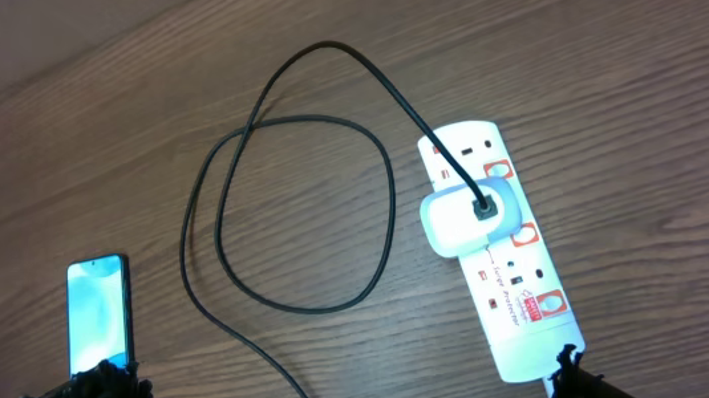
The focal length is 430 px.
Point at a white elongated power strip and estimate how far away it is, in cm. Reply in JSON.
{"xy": [517, 291], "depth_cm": 32.1}
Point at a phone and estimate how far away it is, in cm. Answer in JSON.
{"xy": [98, 276], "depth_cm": 45.0}
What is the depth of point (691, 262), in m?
0.316
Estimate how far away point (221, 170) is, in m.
0.437
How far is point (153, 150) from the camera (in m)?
0.464
